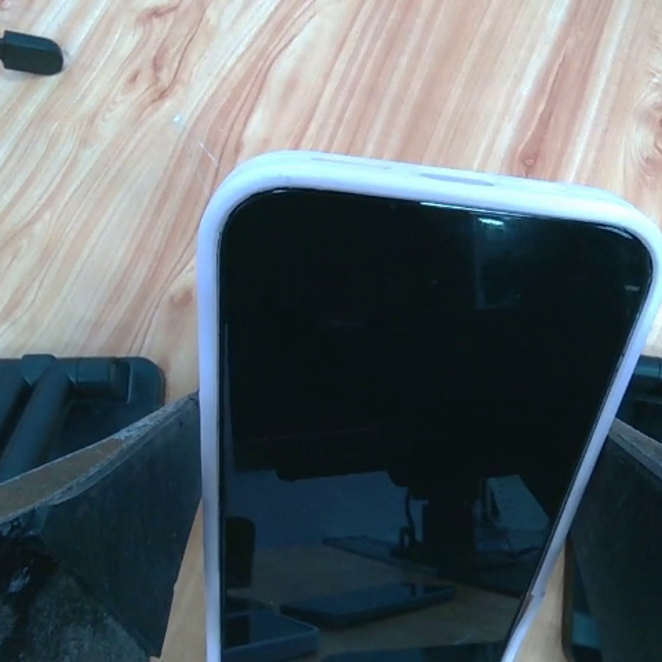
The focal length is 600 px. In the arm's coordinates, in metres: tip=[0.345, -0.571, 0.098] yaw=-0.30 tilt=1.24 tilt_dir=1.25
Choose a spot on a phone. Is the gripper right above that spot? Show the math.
Phone: pixel (421, 414)
Where the gripper would land: (383, 406)
Gap right in the image ≈ 0.004 m
Gap up in the image ≈ -0.012 m
Image right, in the arm's axes = (cos(yaw), sin(yaw)) = (cos(-0.30), sin(-0.30)) = (0.955, -0.296)
Image up, in the arm's axes = (-sin(yaw), cos(yaw)) = (0.296, 0.955)
Move = gap right * image right + gap up * image up = 0.004 * (0.955, -0.296) + (-0.012) * (0.296, 0.955) = (0.000, -0.013) m
Target = tip + move = (0.345, -0.571) + (0.000, -0.013) = (0.345, -0.584) m
Distance to move = sqrt(0.000^2 + (-0.013)^2) = 0.013 m
Lined up (within 0.02 m)? 0.013 < 0.02, so yes
